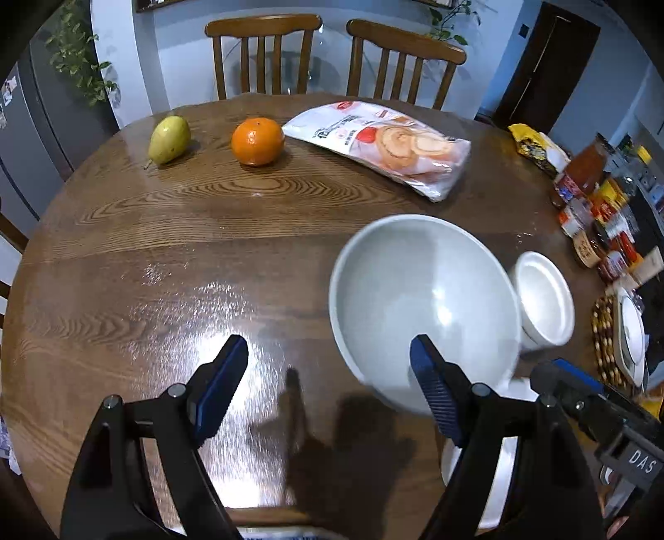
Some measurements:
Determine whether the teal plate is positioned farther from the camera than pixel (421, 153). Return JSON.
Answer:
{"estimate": null}
Pixel (435, 443) is how far from the camera? Answer in m. Roughly is fine. Return JSON.
Answer:
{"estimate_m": 0.16}
round wooden table visible? Return JSON.
Answer:
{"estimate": true}
Find a pear. Give the pixel, then the depth in m. Return JSON.
Answer:
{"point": [169, 138], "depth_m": 0.23}
Next: pixel (299, 298) or pixel (380, 406), which is closer to the camera? Return JSON.
Answer:
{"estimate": "pixel (380, 406)"}
Is there a wide bowl in view? Return JSON.
Answer:
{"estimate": true}
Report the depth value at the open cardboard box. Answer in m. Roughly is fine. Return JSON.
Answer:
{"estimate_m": null}
